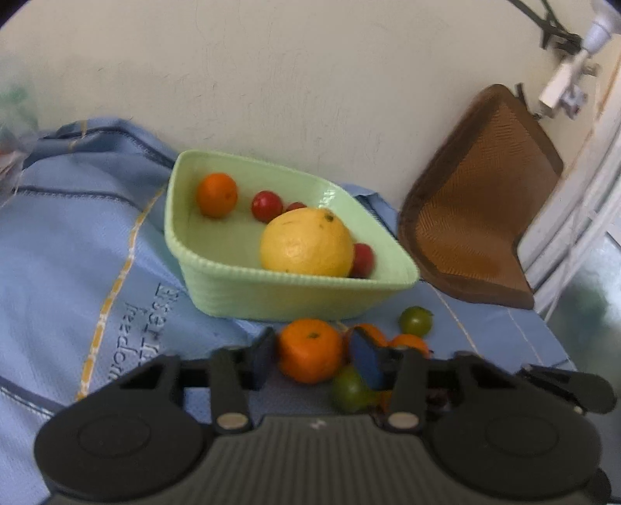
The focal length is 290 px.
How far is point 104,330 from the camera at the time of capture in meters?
0.12

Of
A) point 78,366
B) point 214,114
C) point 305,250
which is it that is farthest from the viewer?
point 214,114

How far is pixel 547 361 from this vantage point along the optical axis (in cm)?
29.9

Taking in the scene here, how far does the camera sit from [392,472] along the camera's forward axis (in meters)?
0.04

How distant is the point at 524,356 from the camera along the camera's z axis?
28.3 cm

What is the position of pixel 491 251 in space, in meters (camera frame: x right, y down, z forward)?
(0.316, -0.030, 0.459)

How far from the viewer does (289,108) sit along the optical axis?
10.31 inches

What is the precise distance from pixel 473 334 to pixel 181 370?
0.28 m

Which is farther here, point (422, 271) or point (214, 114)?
point (422, 271)

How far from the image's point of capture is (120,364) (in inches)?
4.37

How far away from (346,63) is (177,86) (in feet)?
0.56

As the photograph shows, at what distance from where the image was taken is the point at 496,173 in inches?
14.02

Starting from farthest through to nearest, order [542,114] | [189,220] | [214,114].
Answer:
[542,114] → [214,114] → [189,220]

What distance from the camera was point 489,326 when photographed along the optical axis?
0.985ft

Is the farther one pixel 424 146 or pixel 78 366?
pixel 424 146

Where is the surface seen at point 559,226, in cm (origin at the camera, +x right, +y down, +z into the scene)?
(55.1, -9.4, 48.2)

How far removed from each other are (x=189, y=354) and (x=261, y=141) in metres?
0.23

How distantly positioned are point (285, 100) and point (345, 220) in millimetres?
138

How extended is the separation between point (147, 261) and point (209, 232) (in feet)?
0.22

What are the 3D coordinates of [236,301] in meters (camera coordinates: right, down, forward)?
(-0.043, 0.018, 0.149)

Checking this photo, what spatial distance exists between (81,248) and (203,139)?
0.561 ft

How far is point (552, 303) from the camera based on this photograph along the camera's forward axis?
48.1 cm

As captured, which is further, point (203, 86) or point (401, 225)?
point (401, 225)
